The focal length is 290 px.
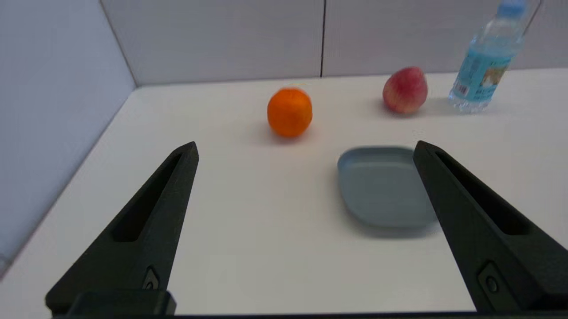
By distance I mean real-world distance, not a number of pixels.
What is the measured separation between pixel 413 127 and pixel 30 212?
1.885 ft

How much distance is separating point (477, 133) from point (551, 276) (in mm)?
487

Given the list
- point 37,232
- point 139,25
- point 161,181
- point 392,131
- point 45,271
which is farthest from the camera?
point 139,25

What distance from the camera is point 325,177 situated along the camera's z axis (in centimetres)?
41.2

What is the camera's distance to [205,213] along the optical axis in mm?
374

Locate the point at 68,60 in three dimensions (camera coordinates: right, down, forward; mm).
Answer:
(-335, -157, 432)

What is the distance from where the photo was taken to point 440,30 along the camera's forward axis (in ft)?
1.844

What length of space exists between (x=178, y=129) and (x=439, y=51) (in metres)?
0.547

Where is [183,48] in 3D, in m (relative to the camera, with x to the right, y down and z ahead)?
(-0.210, -0.231, 0.572)

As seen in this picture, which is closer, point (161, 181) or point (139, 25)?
point (161, 181)

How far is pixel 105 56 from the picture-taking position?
51.9cm

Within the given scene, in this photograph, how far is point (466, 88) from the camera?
19.19 inches

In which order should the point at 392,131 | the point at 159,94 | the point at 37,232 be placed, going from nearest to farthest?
the point at 37,232 → the point at 392,131 → the point at 159,94

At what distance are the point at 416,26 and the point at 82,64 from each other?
1.975 ft

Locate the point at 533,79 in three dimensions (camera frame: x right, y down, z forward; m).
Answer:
(0.509, -0.175, 0.590)

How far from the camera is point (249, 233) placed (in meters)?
0.350

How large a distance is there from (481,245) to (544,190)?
41.7cm

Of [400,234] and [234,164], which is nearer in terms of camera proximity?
[400,234]

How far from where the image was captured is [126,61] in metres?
0.586

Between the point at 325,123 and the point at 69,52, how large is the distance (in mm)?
419

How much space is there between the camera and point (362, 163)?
0.421 meters

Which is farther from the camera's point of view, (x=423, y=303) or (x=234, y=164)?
(x=234, y=164)

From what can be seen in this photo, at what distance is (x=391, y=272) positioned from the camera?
309mm
